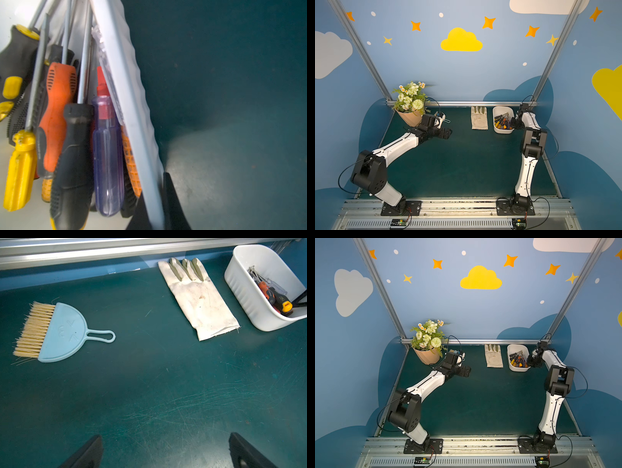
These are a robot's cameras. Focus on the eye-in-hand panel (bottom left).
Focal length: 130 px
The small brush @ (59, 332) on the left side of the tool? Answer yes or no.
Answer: Yes.
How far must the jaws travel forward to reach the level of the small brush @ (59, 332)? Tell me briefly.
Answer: Along the tool axis, the small brush @ (59, 332) sits beyond the tool tip by 16.9 cm.
